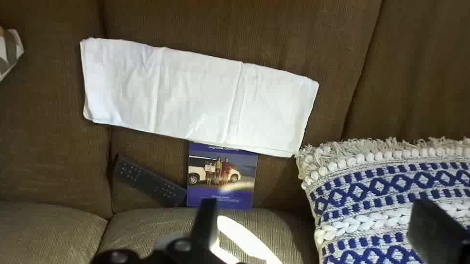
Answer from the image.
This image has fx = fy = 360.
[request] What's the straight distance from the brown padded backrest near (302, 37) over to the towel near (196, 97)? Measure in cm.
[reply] 24.4 cm
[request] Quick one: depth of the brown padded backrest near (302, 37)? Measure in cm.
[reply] 70.1 cm
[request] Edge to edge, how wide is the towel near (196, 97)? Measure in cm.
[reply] 17.7 cm
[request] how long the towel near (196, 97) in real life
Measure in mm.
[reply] 467 mm
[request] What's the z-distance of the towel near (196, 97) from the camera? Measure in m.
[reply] 0.741 m
